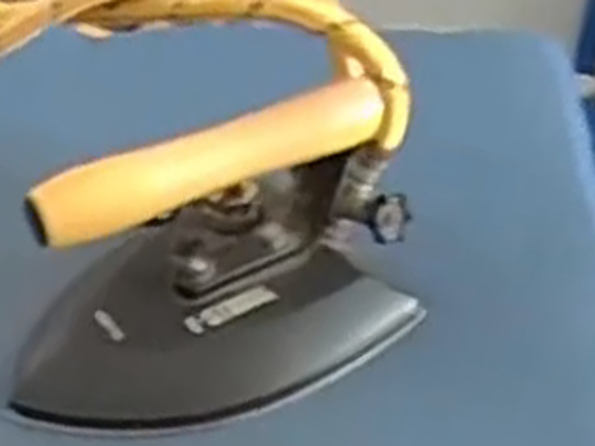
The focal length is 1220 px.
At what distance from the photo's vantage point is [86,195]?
0.512 meters

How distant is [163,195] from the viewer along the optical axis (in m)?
0.529

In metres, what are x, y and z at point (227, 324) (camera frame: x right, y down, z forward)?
(-0.033, 0.048, 0.577)

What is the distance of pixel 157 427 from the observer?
55.4cm

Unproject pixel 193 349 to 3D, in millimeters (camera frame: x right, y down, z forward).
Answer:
(-49, 60, 570)

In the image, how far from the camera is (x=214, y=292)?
582mm

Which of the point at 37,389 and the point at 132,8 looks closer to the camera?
the point at 37,389

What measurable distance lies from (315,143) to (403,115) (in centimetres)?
5.6

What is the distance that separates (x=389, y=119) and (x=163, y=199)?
125 millimetres

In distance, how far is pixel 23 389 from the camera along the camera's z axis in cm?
55.3

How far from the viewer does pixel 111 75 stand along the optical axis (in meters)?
1.163

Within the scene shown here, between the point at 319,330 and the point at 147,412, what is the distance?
0.311 feet

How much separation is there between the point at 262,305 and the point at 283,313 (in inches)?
0.44

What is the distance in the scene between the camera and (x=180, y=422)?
55.4cm

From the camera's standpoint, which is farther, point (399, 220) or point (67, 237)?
point (399, 220)

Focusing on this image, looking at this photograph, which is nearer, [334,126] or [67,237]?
[67,237]

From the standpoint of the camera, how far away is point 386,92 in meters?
0.592

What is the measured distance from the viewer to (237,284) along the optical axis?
58.5 cm

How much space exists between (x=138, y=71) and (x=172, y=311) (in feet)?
2.036

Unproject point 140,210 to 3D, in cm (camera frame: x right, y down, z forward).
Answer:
(-6.8, -0.5, 52.4)
